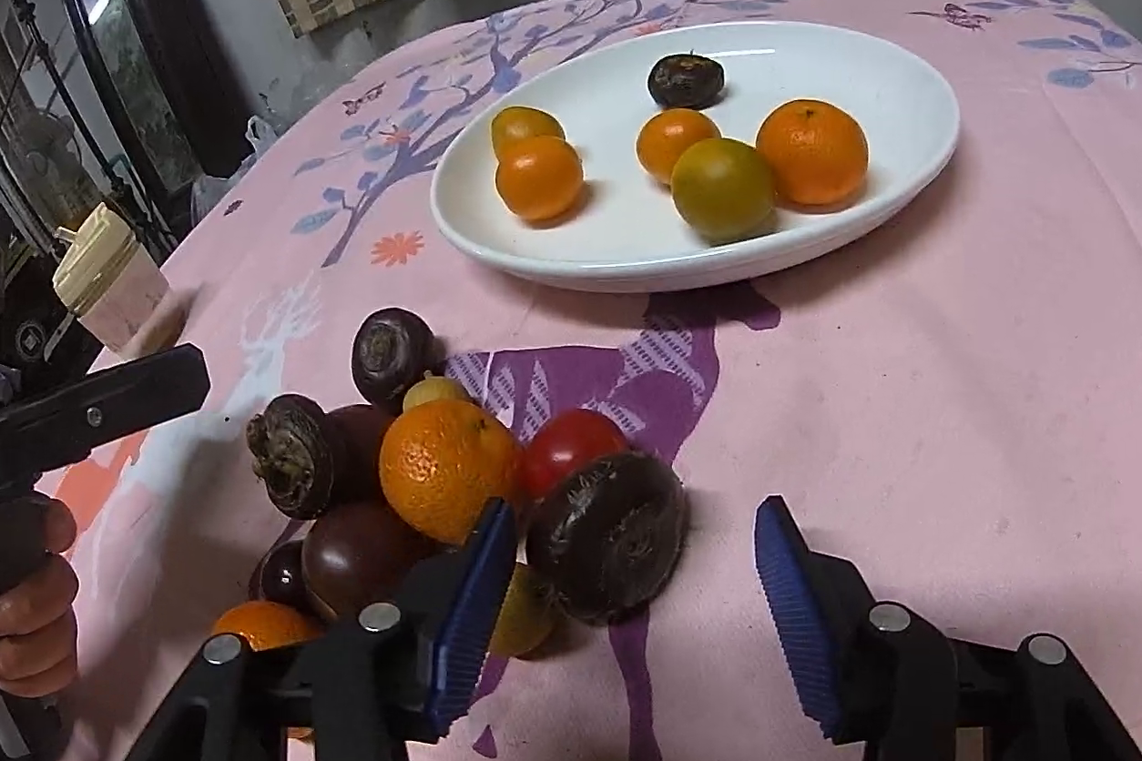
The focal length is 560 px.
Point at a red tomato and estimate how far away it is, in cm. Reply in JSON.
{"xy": [580, 436], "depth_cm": 14.5}
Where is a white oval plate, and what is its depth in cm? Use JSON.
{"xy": [626, 238], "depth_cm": 22.8}
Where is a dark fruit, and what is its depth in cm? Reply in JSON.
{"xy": [606, 538], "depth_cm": 11.6}
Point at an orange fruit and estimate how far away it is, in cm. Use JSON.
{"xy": [813, 144], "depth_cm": 18.8}
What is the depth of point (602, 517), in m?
0.115
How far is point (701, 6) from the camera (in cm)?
43.2
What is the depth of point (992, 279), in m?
0.165
